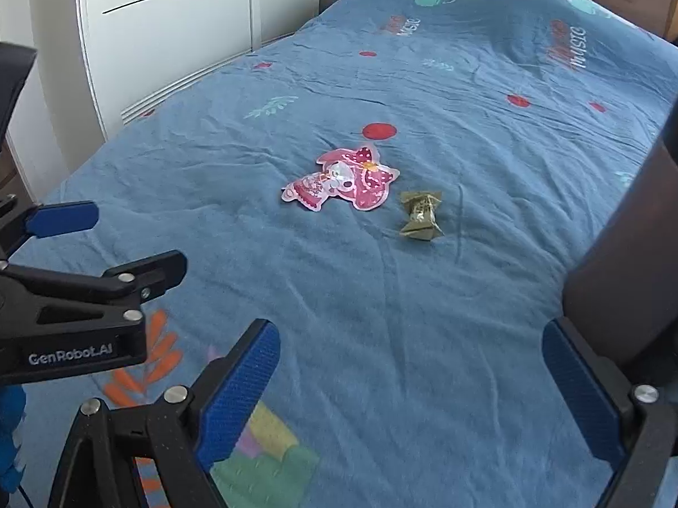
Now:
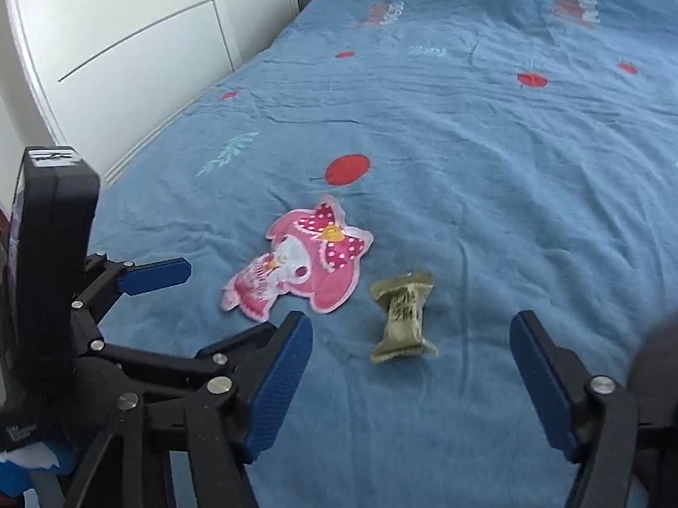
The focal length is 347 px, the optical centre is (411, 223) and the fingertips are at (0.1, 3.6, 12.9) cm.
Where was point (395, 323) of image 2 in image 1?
[418, 214]
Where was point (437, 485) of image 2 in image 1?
[442, 308]
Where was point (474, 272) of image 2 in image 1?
[467, 200]
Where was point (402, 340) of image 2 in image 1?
[422, 222]
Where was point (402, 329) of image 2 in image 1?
[423, 216]
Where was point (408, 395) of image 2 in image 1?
[421, 259]
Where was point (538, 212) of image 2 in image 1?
[510, 177]
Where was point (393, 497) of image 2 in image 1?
[413, 313]
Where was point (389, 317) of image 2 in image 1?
[413, 212]
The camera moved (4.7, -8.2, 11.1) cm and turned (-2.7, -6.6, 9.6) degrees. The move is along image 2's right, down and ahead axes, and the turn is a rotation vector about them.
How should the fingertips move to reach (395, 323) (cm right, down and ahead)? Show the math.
Match in image 1: (418, 214)
Lens distortion: small
Without the rotation = (418, 214) rotated by (2.7, 6.6, -9.6) degrees = (455, 193)
Shift in y = 193 − 323 = -130 px
Pixels from centre = 193 − 223 = -30 px
Depth = (focal length × move down − pixels from centre × move ahead) / shift = (347 × (-8.2) − (-30) × 11.1) / (-130) = (-2845.4 − (-333)) / (-130) = -2512.4 / (-130) = 19.3 cm
Right of the camera ≈ -0.9 cm
Down from the camera ≈ 5.8 cm
From the fingertips = (right, down, depth) − fingertips = (-0.9, 5.8, 19.3) − (0.1, 3.6, 12.9) = (-1.0, 2.2, 6.4) cm
Would the fingertips close on that exact spot? no
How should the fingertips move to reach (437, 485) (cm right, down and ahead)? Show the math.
Match in image 1: (442, 308)
Lens distortion: too large to triangulate
Estimated depth ≈ 13.3 cm
Right of the camera ≈ 1.3 cm
Down from the camera ≈ 12.8 cm
From the fingertips = (right, down, depth) − fingertips = (1.3, 12.8, 13.3) − (0.1, 3.6, 12.9) = (1.2, 9.2, 0.4) cm
Would the fingertips close on that exact spot? no
